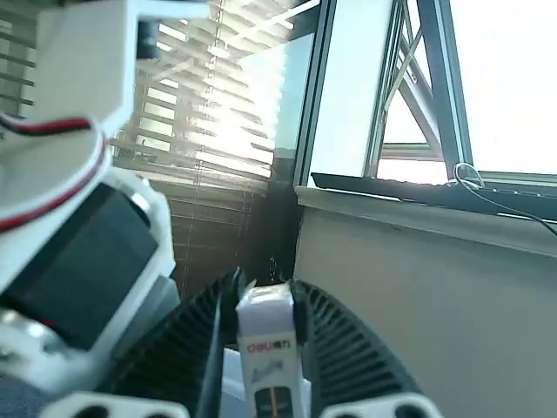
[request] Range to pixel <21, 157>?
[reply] I'd estimate 0.087 m.
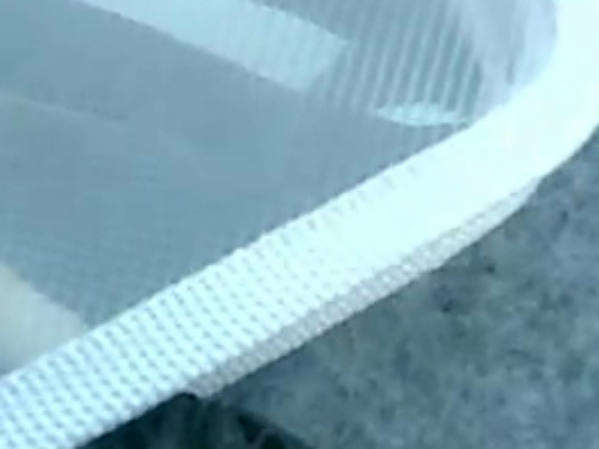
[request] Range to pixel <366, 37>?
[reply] I'd estimate 0.142 m.
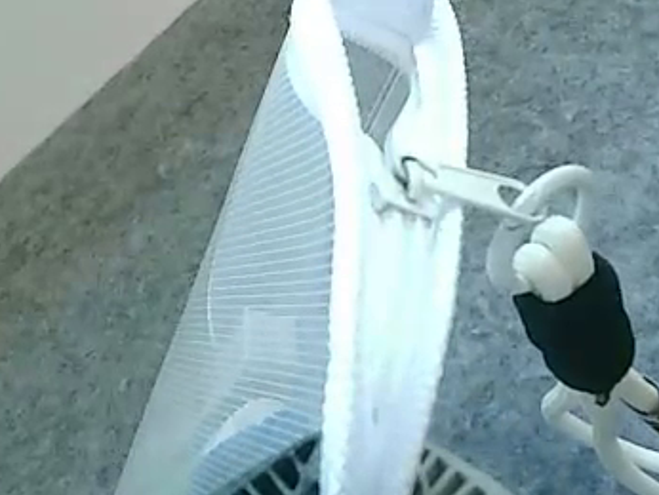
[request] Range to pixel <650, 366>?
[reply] I'd estimate 0.269 m.
